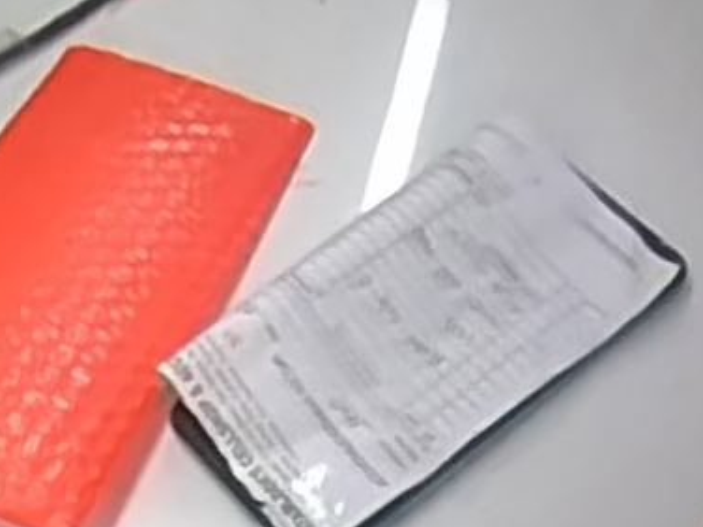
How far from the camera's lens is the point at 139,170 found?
1.604ft

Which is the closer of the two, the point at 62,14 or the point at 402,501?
the point at 402,501

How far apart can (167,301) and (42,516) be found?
8.1 centimetres

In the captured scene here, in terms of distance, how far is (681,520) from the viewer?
0.42 metres

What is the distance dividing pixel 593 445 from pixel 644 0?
0.654 ft

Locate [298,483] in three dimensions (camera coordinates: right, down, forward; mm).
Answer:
(-15, 64, 421)

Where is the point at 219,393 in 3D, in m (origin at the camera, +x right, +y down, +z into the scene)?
(-0.039, 0.038, 0.429)

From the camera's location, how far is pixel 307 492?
0.42 meters

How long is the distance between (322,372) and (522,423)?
0.06 meters

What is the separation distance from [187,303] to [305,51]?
130mm

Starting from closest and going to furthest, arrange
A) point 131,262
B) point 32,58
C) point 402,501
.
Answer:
point 402,501 < point 131,262 < point 32,58

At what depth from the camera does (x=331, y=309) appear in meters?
0.45

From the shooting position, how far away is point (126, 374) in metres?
0.44

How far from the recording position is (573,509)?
0.42m

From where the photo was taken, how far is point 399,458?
16.70 inches

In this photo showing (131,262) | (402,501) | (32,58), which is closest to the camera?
(402,501)

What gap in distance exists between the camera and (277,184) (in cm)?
49.2

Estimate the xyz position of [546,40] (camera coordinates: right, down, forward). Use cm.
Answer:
(7.2, -8.2, 53.3)

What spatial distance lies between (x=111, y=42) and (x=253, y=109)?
6.6 centimetres

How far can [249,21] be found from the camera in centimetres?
54.8

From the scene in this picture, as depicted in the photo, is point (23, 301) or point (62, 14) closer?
point (23, 301)

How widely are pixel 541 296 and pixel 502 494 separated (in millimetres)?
70
